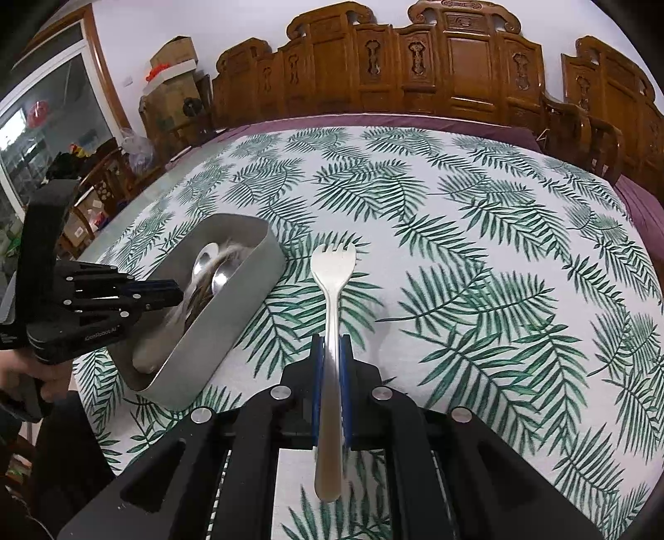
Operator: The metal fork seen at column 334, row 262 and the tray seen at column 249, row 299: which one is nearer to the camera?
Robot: the metal fork
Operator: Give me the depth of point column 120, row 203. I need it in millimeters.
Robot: 1086 mm
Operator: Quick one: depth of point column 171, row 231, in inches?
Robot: 16.2 in
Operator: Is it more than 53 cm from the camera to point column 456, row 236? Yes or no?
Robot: no
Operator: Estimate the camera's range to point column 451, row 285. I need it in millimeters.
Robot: 220 mm
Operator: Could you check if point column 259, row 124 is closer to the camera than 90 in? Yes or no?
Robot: yes
